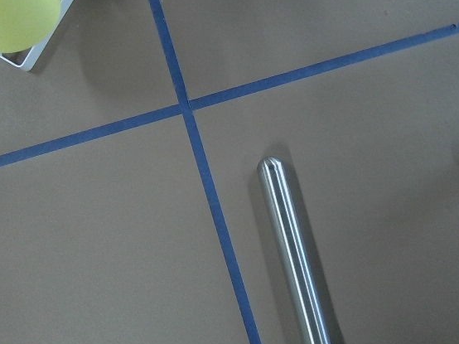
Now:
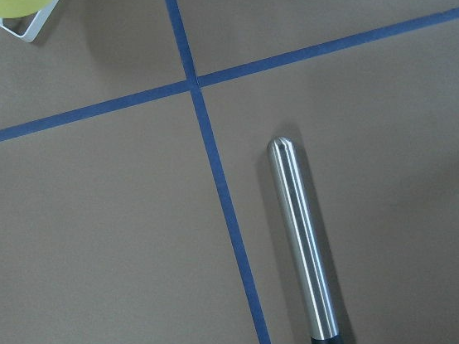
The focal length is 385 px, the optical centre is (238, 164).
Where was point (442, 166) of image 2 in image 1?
[429, 182]
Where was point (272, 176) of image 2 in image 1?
[263, 195]
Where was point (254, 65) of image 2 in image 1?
[244, 88]
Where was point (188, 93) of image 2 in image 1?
[180, 116]
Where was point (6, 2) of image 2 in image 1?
[3, 38]
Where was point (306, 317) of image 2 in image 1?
[299, 333]
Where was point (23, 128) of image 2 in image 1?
[22, 154]
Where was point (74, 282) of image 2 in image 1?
[73, 301]
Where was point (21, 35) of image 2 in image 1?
[20, 64]
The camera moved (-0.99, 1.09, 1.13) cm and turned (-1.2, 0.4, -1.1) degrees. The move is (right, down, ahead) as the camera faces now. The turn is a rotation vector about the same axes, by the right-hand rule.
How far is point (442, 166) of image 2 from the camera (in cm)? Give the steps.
Match in image 1: (429, 182)
Lens distortion: small
Corrected for the turn = (429, 182) rotated by (1.2, -0.4, 1.1) degrees = (425, 177)
Disparity in x = 425 - 442 = -17 px
Pixels from centre = 425 - 238 = 187 px
Depth = (focal length * move right - pixels from centre * move ahead) / disparity = (385 * (-0.99) - 187 * 1.13) / (-17) = (-381.15 - 211.31) / (-17) = -592.46 / (-17) = 34.9 cm
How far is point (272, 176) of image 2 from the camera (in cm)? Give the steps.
Match in image 1: (263, 195)
Lens distortion: small
Corrected for the turn = (263, 195) rotated by (1.2, -0.4, 1.1) degrees = (260, 187)
Disparity in x = 260 - 272 = -12 px
Pixels from centre = 260 - 238 = 22 px
Depth = (focal length * move right - pixels from centre * move ahead) / disparity = (385 * (-0.99) - 22 * 1.13) / (-12) = (-381.15 - 24.86) / (-12) = -406.01 / (-12) = 33.8 cm
